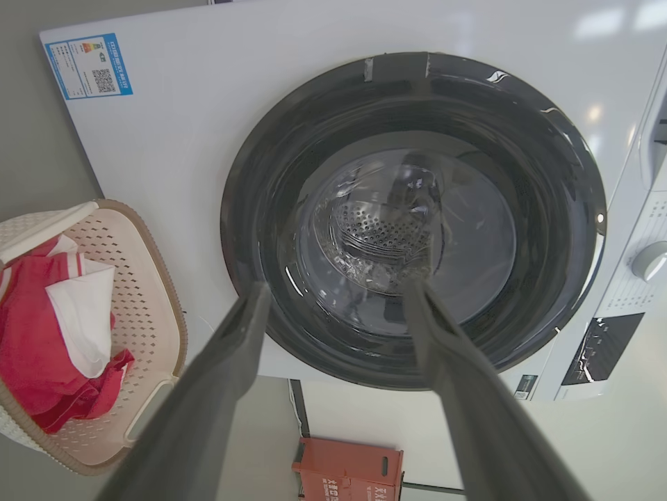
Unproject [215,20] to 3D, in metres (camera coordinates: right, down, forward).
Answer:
(-0.125, -0.241, 0.339)

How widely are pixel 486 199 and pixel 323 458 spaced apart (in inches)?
55.48

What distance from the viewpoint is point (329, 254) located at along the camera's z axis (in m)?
0.507

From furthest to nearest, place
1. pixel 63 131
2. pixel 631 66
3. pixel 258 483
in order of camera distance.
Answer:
pixel 258 483 > pixel 63 131 > pixel 631 66

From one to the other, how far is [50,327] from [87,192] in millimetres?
219

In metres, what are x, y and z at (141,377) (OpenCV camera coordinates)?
(-0.281, 0.185, 0.494)

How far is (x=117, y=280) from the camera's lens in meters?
0.467

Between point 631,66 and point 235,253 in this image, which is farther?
point 235,253

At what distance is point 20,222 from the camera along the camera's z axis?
34.6 centimetres

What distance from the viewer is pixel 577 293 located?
40.5 centimetres

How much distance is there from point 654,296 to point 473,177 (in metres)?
0.304

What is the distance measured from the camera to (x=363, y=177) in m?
0.426

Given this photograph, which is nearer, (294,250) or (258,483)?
(294,250)

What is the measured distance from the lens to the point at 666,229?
0.371 metres

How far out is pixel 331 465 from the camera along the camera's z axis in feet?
4.620

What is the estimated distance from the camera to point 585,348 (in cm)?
49.1

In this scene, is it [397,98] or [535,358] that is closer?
[397,98]

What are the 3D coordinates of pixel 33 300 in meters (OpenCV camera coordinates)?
(-0.313, 0.052, 0.345)

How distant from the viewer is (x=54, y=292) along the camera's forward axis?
1.181 feet

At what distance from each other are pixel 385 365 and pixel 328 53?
0.444 metres

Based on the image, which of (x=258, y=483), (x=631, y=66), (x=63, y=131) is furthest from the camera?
(x=258, y=483)

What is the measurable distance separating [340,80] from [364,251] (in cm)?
25.0

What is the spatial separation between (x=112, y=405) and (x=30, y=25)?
49.0cm
